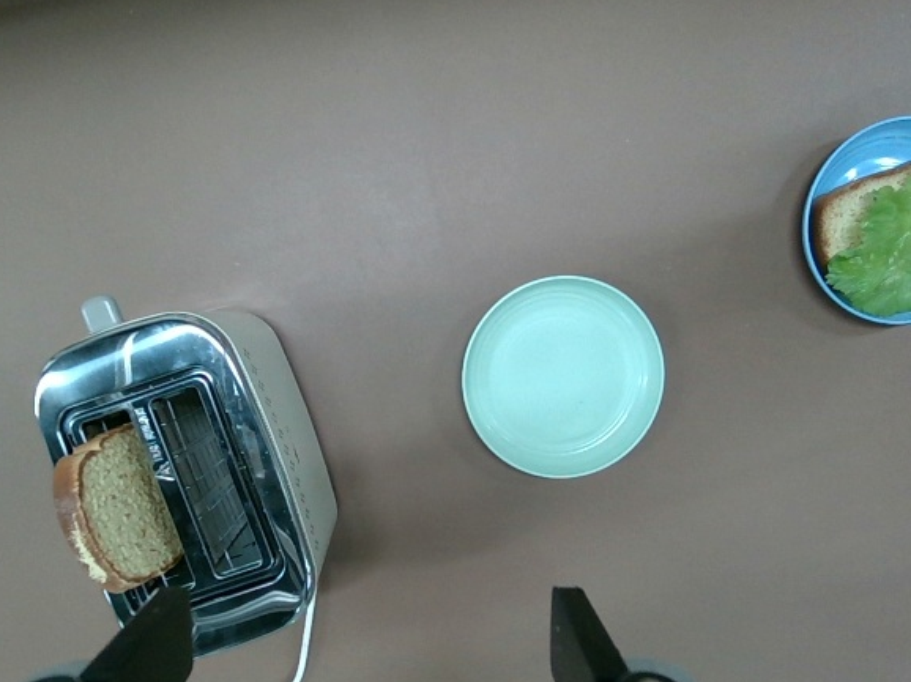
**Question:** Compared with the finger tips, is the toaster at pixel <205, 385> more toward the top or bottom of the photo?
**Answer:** top

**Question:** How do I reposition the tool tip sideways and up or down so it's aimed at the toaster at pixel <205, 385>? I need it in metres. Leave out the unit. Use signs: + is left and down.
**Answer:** [+0.134, -0.028]

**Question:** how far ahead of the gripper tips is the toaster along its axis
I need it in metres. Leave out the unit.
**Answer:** 0.266

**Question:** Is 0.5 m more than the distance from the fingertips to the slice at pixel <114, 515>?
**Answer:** yes

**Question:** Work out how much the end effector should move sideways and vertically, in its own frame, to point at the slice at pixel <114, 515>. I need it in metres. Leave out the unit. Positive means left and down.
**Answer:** [+0.190, +0.057]

